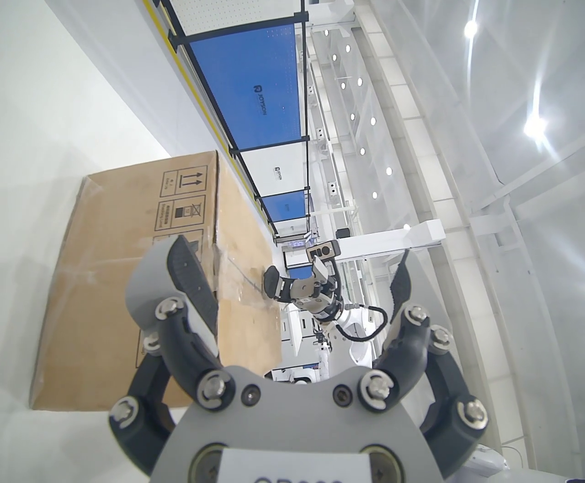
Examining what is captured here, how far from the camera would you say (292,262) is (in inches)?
257.18

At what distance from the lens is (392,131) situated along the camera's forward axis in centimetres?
637.7

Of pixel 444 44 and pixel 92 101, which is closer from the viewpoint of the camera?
pixel 92 101

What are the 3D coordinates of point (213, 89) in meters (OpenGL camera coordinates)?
(-0.850, 1.544, -2.149)

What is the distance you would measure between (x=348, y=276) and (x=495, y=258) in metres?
4.08

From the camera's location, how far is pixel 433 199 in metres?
5.25

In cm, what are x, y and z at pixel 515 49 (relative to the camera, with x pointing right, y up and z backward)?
(388.0, 342.0, -327.2)

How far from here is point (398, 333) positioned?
2.93 inches

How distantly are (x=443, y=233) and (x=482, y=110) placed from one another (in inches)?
106.40

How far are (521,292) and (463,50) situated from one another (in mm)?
5298

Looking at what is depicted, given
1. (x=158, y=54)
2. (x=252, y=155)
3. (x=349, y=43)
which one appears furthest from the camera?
(x=349, y=43)

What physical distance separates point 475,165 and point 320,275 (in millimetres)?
6122

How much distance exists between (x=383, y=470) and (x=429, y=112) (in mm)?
7402

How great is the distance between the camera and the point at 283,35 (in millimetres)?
1797

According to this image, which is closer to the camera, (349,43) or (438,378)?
(438,378)

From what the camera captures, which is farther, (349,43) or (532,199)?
(349,43)

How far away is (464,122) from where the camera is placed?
15.465 feet

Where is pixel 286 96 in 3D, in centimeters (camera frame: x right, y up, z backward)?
(-11.6, 159.6, -235.5)

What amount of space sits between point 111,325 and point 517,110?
6.00 metres

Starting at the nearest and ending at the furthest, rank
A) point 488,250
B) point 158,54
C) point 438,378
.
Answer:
1. point 438,378
2. point 158,54
3. point 488,250

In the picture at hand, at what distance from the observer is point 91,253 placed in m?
0.20

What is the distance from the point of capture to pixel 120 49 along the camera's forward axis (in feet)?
3.54

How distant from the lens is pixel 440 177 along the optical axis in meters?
5.34
